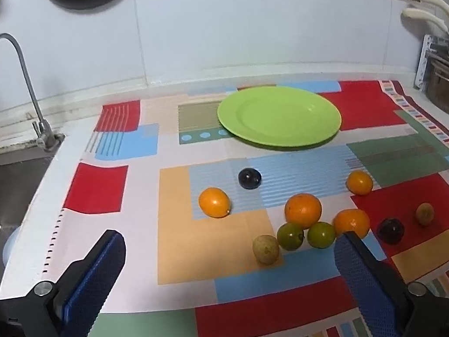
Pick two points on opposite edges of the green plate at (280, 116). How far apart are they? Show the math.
Real size ≈ 21.7 cm
Edges: (217, 112), (340, 120)
Size in the image = √((340 − 217)² + (120 − 112)²) = 123 px
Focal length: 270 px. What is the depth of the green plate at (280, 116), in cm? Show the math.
Distance from the camera = focal length × real size ÷ size in the image = 270 × 21.7 ÷ 123 = 47.6 cm
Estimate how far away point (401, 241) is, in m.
0.254
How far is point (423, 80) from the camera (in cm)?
58.7
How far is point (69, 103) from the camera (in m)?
0.508
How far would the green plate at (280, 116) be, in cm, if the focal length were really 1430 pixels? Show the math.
Distance from the camera = focal length × real size ÷ size in the image = 1430 × 21.7 ÷ 123 = 252.3 cm
